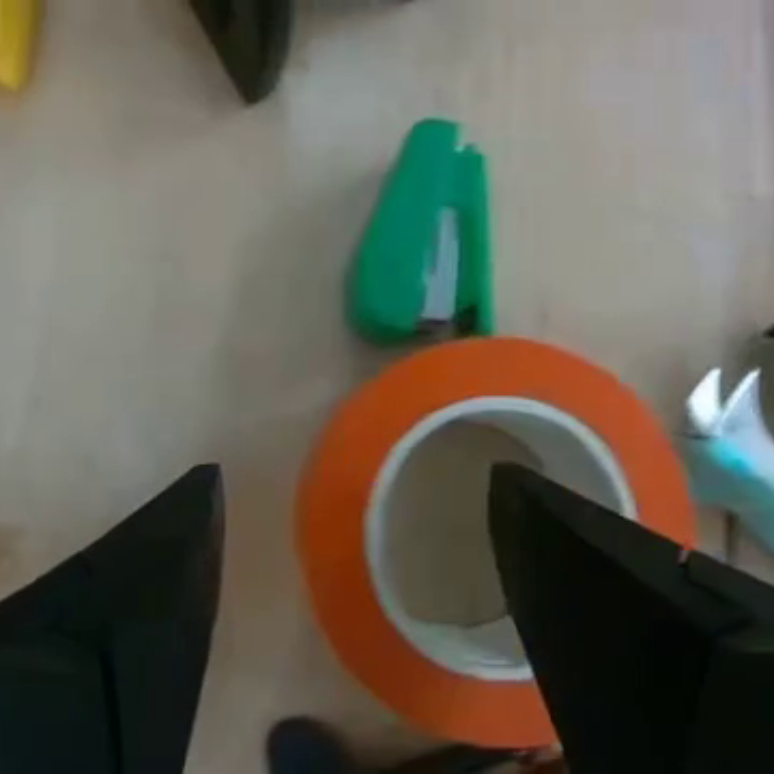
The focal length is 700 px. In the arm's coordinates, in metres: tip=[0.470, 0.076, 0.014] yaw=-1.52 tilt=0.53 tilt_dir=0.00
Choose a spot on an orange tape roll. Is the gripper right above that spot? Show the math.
Orange tape roll: at (450, 676)
Where the gripper would land: (372, 506)
Error right in the image ~ 0.012 m
Error up in the image ~ -0.025 m
Image right, in the arm's axes = (cos(yaw), sin(yaw)) = (cos(-1.52), sin(-1.52)) = (0.051, -0.999)
Image up, in the arm's axes = (-sin(yaw), cos(yaw)) = (0.999, 0.051)
Move = error right * image right + error up * image up = 0.012 * (0.051, -0.999) + (-0.025) * (0.999, 0.051) = (-0.024, -0.013) m
Target = tip + move = (0.470, 0.076) + (-0.024, -0.013) = (0.446, 0.063) m
Length of the move = sqrt((-0.024)**2 + (-0.013)**2) = 0.027 m
Lined up (within 0.02 m)? 0.027 >= 0.02, so no
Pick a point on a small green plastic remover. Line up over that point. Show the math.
Small green plastic remover: at (422, 261)
Where the gripper would land: (372, 506)
Error right in the image ~ 0.009 m
Error up in the image ~ 0.042 m
Image right, in the arm's axes = (cos(yaw), sin(yaw)) = (cos(-1.52), sin(-1.52)) = (0.051, -0.999)
Image up, in the arm's axes = (-sin(yaw), cos(yaw)) = (0.999, 0.051)
Move = error right * image right + error up * image up = 0.009 * (0.051, -0.999) + 0.042 * (0.999, 0.051) = (0.042, -0.007) m
Target = tip + move = (0.470, 0.076) + (0.042, -0.007) = (0.512, 0.069) m
Length of the move = sqrt(0.042**2 + (-0.007)**2) = 0.043 m
Lined up before moving (within 0.02 m)? 0.043 >= 0.02, so no
